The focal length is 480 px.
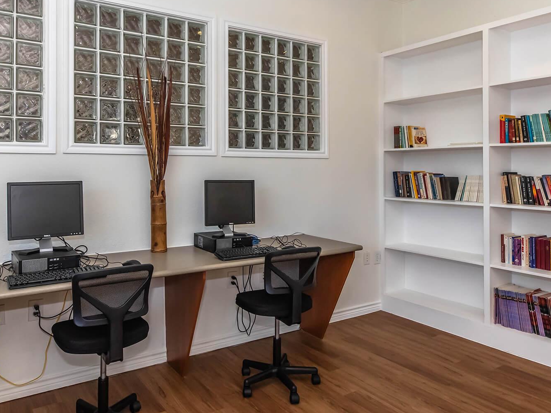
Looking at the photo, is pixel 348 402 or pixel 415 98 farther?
pixel 415 98

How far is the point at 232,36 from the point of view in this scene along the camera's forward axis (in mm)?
3681

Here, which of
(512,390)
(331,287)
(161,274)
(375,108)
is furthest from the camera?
(375,108)

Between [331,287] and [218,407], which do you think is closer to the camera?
[218,407]

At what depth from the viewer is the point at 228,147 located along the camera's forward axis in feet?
12.1

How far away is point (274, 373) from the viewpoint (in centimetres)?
319

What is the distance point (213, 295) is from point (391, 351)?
142 centimetres

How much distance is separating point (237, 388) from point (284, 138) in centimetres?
198

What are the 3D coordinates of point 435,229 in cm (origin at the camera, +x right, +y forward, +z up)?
(149, 461, -20)

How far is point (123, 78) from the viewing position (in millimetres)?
3168

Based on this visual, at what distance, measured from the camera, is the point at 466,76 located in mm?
4281

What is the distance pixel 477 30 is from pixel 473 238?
1762 mm

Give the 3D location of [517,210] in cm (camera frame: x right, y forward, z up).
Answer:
(192, 393, -2)

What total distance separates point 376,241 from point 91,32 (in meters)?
3.15

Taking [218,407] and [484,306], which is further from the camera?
[484,306]

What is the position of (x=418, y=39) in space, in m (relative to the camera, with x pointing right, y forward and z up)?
(1.42, 4.72, 1.67)

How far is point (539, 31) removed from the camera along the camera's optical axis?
375 cm

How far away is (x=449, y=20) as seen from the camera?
442cm

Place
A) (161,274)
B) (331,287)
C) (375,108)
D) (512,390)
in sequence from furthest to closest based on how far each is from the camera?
(375,108) → (331,287) → (512,390) → (161,274)

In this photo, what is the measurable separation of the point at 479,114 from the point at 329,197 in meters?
1.48

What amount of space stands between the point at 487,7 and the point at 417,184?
1643mm

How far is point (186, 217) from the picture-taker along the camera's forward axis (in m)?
3.52

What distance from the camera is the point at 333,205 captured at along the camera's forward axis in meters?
4.39
